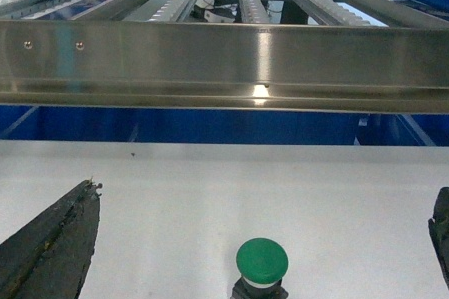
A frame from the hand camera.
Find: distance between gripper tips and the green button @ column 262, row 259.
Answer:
9 inches
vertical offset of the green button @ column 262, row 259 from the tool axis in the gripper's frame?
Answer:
down by 7 inches
